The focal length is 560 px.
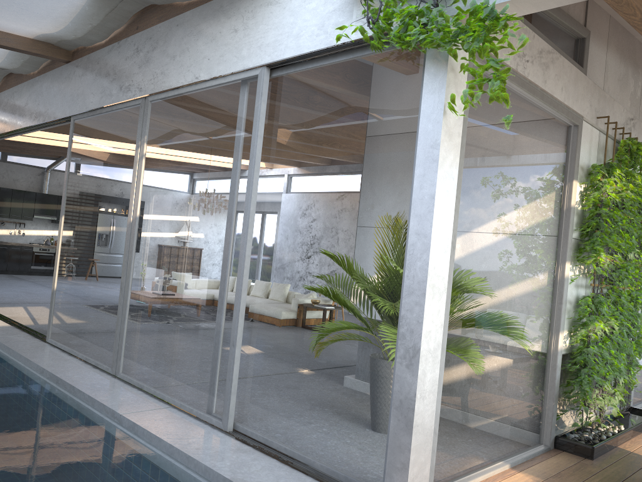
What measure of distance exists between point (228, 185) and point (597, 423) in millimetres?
3708

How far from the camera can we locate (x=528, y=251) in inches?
157

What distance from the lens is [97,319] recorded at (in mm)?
5757

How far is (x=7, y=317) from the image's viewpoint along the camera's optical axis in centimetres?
814

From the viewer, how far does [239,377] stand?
4.18 m

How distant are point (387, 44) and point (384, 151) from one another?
674 millimetres

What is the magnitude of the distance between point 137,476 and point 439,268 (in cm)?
218

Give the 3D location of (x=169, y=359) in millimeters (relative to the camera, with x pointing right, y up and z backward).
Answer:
(-1288, -1005, -4730)

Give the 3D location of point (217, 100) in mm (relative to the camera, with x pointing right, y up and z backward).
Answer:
(-853, 1152, -4570)

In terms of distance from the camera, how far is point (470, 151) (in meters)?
3.34

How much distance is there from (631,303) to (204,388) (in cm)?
380

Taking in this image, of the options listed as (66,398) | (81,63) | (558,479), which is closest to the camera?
(558,479)

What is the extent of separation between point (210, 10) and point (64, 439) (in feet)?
11.6

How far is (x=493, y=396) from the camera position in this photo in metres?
3.73

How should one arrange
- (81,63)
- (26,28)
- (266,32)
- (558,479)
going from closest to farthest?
(558,479)
(266,32)
(26,28)
(81,63)

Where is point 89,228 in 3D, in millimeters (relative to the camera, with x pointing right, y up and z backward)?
(-2528, 141, -6084)

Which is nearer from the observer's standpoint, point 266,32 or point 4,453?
point 4,453

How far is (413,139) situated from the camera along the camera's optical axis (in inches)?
128

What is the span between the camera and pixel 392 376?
3.21 m

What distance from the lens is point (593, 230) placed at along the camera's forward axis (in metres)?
4.53

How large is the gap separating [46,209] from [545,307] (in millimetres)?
14906

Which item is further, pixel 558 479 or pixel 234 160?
pixel 234 160

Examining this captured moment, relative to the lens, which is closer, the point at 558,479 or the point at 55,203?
the point at 558,479
